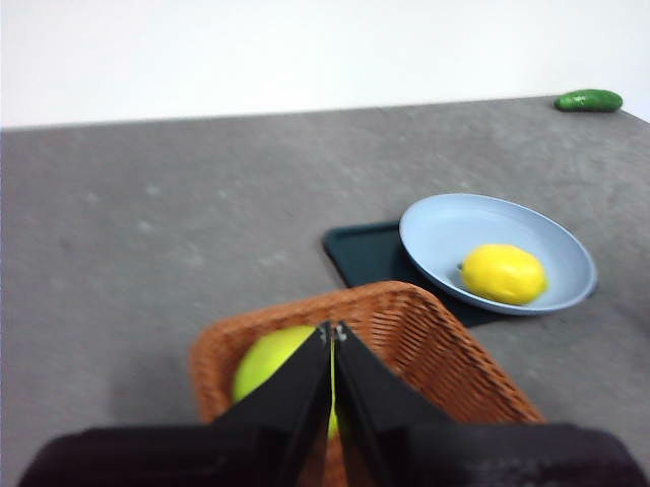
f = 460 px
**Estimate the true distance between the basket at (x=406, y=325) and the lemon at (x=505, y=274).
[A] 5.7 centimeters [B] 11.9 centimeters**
B

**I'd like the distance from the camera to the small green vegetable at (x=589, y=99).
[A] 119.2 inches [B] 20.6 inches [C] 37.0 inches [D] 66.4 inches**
C

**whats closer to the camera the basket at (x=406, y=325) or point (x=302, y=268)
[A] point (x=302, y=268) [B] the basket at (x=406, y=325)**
B

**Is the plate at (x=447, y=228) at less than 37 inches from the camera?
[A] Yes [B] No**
A

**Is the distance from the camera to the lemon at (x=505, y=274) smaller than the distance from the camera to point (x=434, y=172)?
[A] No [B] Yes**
B

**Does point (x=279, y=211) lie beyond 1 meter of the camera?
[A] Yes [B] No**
B

